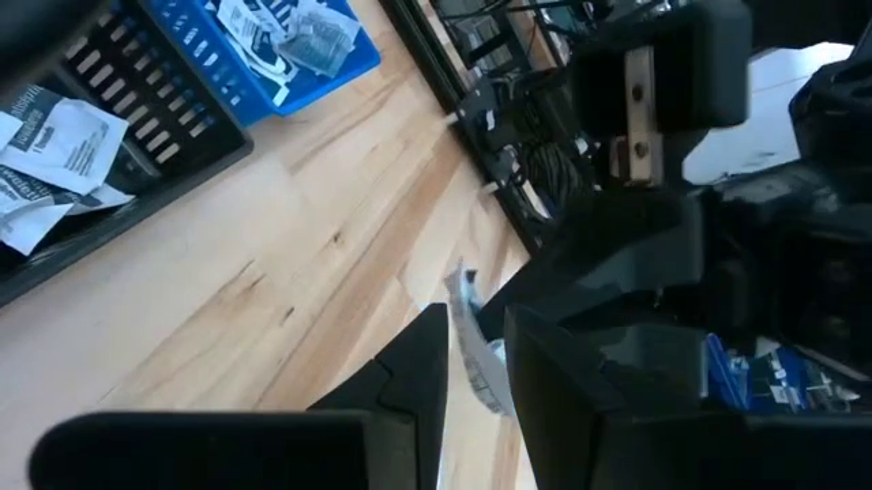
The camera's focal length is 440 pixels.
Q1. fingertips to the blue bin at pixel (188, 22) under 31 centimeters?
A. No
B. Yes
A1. B.

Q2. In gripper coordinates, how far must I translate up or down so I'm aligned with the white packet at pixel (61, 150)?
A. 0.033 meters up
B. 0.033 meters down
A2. A.

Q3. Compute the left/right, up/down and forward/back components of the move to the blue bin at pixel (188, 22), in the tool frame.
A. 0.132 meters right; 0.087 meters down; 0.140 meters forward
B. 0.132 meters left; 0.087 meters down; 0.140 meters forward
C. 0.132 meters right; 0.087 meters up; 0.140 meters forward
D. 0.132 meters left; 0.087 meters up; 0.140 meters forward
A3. D.

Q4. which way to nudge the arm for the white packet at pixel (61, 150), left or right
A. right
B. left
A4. B.

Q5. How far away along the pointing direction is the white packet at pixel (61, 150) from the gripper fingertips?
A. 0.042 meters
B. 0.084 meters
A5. B.

